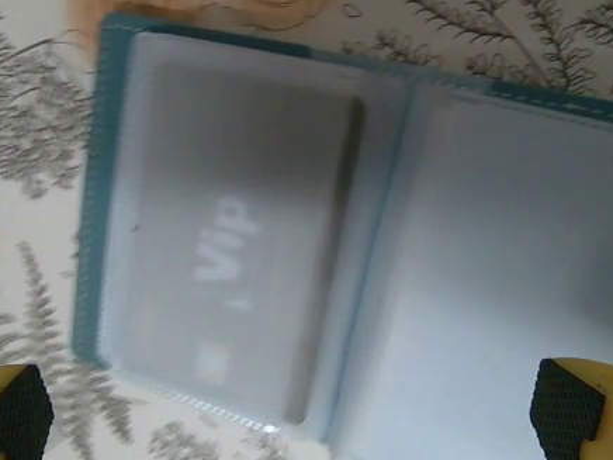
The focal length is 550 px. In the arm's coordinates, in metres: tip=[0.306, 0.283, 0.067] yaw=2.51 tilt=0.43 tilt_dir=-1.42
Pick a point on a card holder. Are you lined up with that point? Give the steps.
Card holder: at (342, 252)
Going straight down, the gripper lands at: (342, 302)
Offset right in the picture ≈ 0.001 m
Offset up in the picture ≈ 0.013 m
Picture right, in the arm's axes = (cos(yaw), sin(yaw)) = (cos(2.51), sin(2.51)) = (-0.807, 0.590)
Picture up, in the arm's axes = (-sin(yaw), cos(yaw)) = (-0.590, -0.807)
Move = offset right × picture right + offset up × picture up = 0.001 × (-0.807, 0.590) + 0.013 × (-0.590, -0.807) = (-0.008, -0.010) m
Goal = tip + move = (0.306, 0.283) + (-0.008, -0.010) = (0.298, 0.273) m
Length of the move = √((-0.008)² + (-0.010)²) = 0.013 m
Lined up (within 0.02 m)? 0.013 < 0.02, so yes
